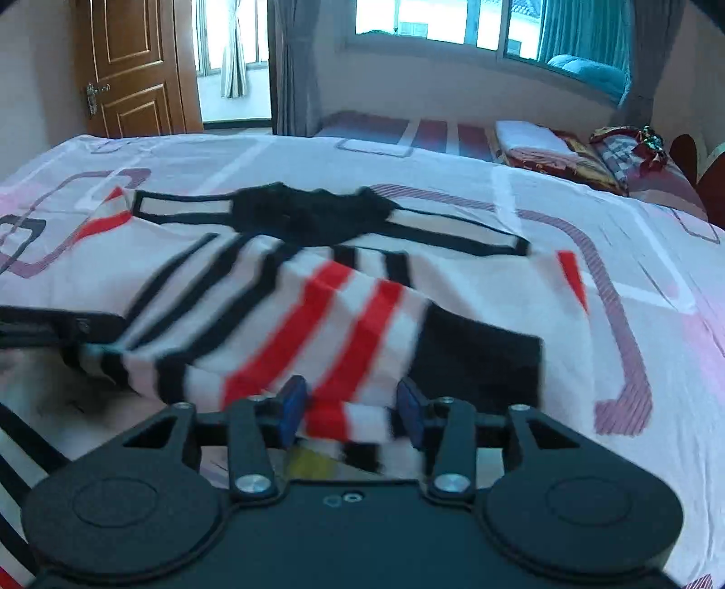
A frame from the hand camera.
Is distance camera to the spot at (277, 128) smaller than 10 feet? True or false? True
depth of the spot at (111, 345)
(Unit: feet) Around 0.5 feet
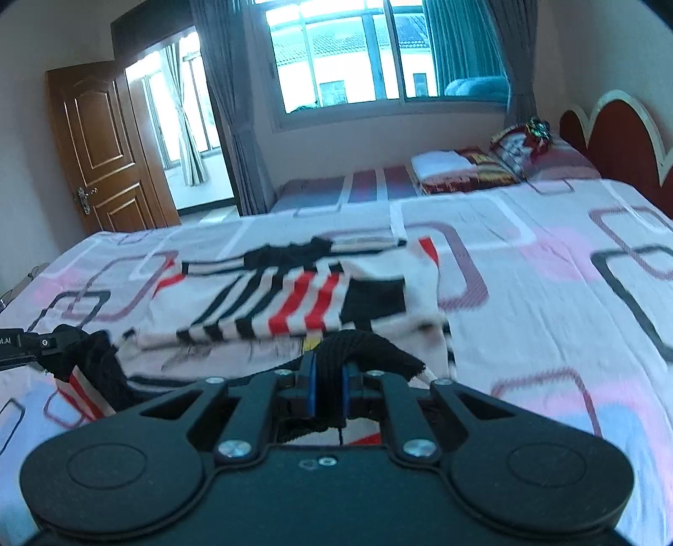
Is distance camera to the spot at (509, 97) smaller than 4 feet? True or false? False
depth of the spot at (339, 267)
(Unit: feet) Around 1.5 feet
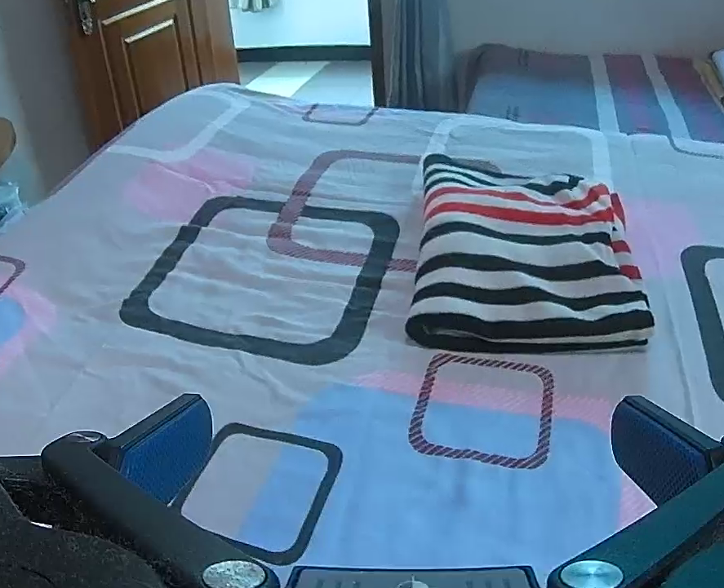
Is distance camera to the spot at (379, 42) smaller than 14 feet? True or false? True
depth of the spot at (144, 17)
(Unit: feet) Around 6.5 feet
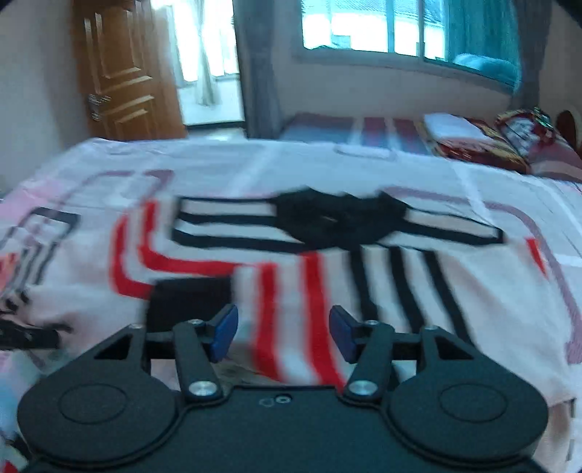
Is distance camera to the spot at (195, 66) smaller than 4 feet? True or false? False
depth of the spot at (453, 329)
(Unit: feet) Around 0.6 feet
